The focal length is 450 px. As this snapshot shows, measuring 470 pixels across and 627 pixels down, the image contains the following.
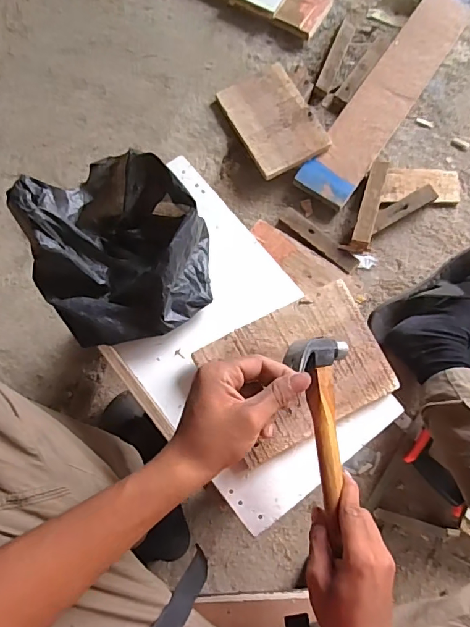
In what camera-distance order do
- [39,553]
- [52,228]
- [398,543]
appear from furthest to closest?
[398,543] > [52,228] > [39,553]

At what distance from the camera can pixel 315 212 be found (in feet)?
2.854

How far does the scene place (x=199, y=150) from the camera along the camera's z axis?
875mm

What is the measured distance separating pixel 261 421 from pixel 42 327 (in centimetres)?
55.0

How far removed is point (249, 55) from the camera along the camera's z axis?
0.926 meters

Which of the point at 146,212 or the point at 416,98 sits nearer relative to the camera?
the point at 146,212

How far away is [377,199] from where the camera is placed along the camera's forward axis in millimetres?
831

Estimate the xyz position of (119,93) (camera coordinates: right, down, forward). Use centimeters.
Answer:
(-22.7, -42.5, 90.7)

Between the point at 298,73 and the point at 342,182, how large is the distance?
0.243 meters

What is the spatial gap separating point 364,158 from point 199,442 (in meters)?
0.712

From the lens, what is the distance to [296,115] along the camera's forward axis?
86.9 centimetres

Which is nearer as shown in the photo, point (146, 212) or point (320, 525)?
point (320, 525)

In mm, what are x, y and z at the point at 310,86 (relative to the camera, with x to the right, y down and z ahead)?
(149, -447, 938)

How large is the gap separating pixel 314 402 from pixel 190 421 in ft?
0.447

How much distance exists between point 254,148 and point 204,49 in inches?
9.74

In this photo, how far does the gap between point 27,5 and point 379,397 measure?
1.044 metres

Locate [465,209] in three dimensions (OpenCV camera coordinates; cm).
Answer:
(43.7, -19.3, 88.1)

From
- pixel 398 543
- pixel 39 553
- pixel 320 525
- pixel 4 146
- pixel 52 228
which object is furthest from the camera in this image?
pixel 4 146

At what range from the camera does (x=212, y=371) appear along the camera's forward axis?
356 millimetres

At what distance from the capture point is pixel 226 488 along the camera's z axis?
47.8 centimetres

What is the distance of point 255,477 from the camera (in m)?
0.485

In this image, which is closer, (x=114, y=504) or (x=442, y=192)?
(x=114, y=504)

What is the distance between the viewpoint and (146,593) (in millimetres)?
383
